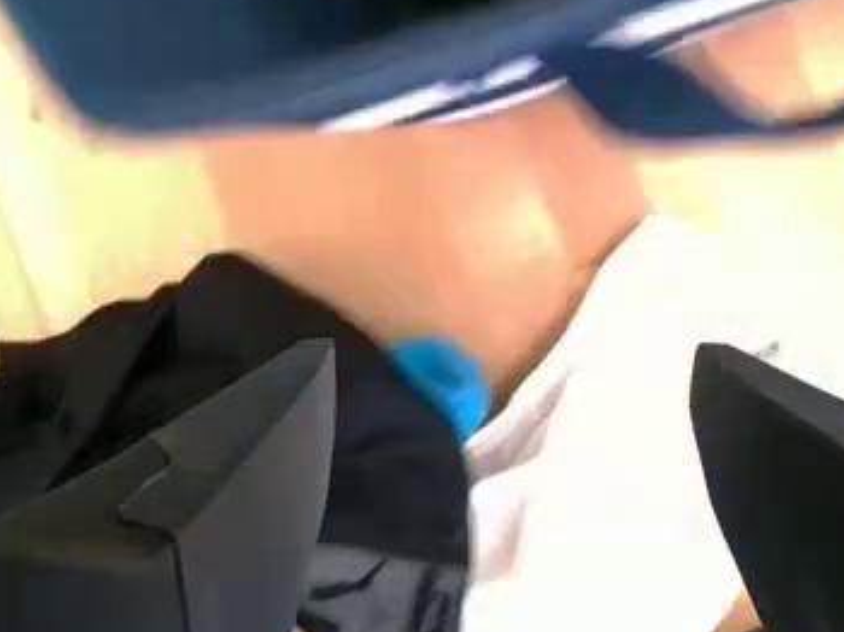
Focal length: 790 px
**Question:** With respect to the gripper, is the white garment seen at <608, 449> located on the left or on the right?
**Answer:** right

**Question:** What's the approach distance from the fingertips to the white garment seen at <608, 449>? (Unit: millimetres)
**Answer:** about 211 mm

